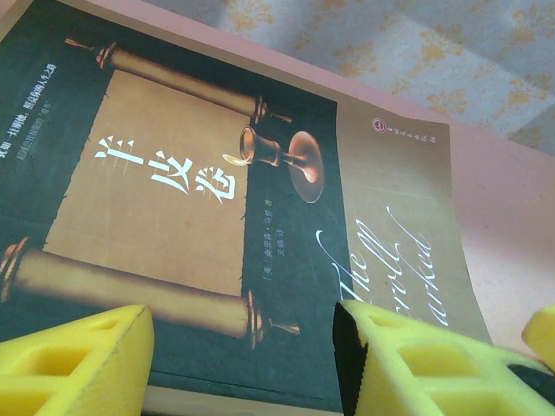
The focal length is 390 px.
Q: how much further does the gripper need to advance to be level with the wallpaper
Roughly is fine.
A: ~387 mm
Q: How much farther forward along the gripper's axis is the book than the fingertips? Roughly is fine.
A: ~62 mm
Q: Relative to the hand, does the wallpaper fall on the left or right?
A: right
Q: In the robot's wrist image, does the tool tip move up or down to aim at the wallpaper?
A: up
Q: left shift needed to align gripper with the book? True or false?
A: true
